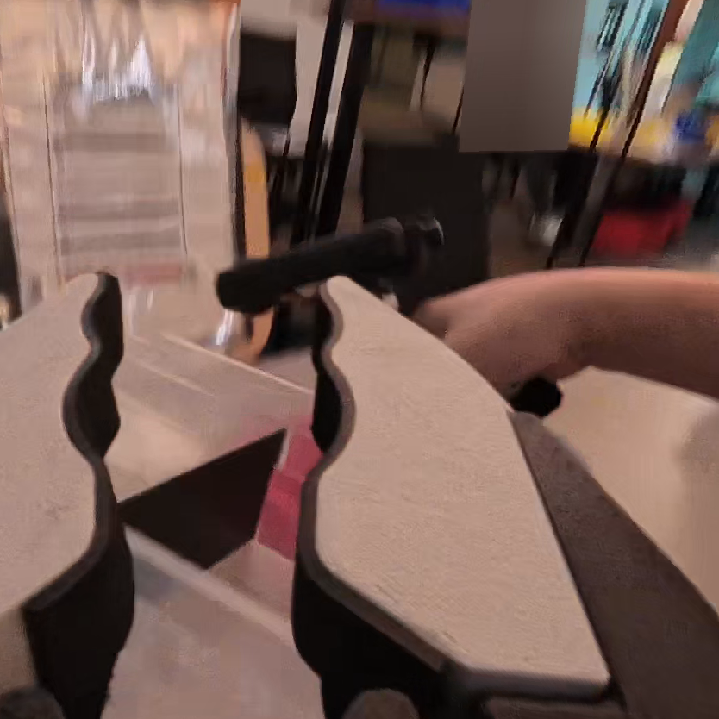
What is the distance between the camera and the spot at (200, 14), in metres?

0.595 metres

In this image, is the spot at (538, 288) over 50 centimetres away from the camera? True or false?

False

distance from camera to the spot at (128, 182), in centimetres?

56.8 centimetres

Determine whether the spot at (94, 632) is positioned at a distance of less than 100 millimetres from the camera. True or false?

True

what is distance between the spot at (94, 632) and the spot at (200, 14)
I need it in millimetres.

638 millimetres

